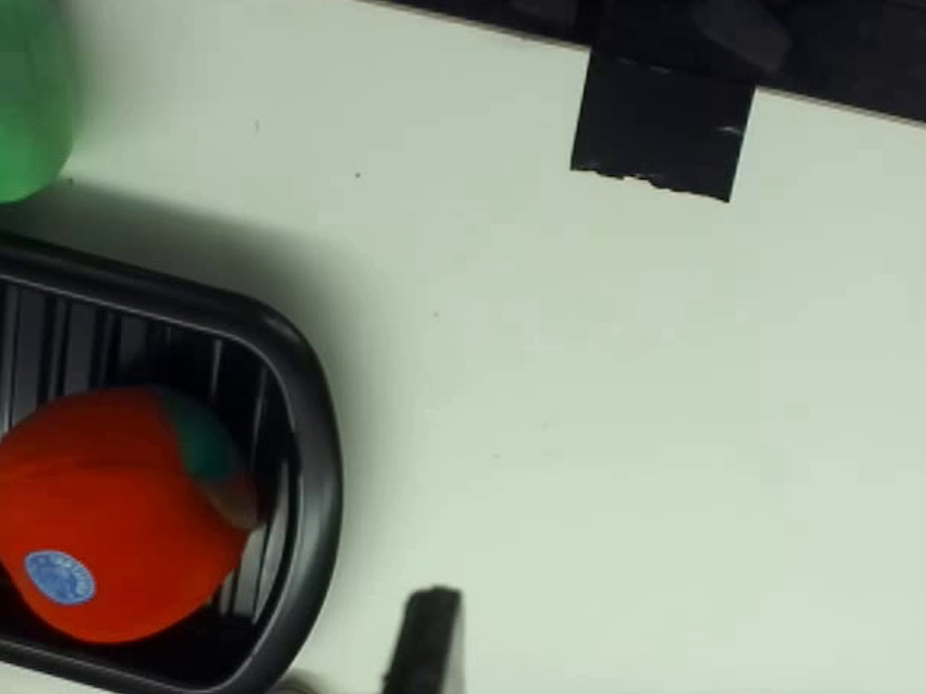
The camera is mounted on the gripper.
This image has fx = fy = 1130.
Q: If this photo were flipped vertically, which side would the orange plush toy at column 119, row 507 be on, left or right?
A: left
Q: Would pulling the orange plush toy to the right bring it closer to the centre of the photo?
A: yes
